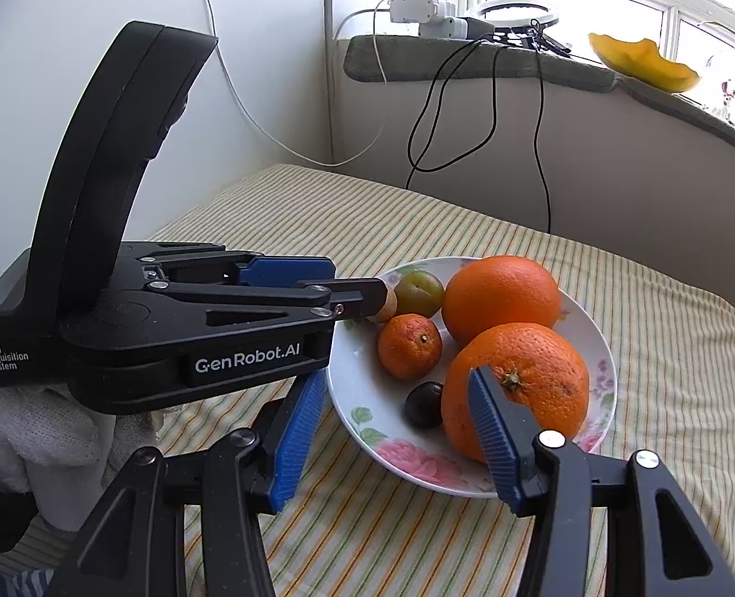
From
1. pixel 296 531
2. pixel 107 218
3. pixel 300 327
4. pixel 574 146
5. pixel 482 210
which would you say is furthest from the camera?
pixel 482 210

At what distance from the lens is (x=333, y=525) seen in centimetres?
14.8

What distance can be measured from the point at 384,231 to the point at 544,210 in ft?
0.92

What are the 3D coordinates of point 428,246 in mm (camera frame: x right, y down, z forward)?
(59, -50, 321)

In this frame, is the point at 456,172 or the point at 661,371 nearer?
the point at 661,371

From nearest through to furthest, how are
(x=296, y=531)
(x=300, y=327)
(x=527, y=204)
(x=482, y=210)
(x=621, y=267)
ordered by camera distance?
(x=300, y=327) → (x=296, y=531) → (x=621, y=267) → (x=527, y=204) → (x=482, y=210)

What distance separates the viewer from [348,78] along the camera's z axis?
495 mm

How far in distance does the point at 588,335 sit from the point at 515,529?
0.13 m

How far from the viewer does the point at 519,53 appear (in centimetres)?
33.5

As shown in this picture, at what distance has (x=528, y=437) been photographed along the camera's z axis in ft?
0.25

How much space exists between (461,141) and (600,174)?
209 mm

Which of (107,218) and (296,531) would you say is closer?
(107,218)

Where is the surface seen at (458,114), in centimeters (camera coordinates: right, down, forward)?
(12.8, -26.4, 42.8)

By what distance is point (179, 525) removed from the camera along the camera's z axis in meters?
0.06

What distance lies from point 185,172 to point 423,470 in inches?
17.08

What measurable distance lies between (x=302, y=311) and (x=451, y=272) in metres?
0.17

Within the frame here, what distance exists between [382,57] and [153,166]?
37.3 centimetres

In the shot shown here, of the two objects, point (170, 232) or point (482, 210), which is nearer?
point (170, 232)

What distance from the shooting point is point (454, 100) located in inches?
16.55

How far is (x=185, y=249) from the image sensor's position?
0.510ft

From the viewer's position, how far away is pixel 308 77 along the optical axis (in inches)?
19.11

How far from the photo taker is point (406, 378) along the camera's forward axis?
195 mm

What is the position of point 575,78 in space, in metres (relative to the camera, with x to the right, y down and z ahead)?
(0.264, -0.284, 0.311)
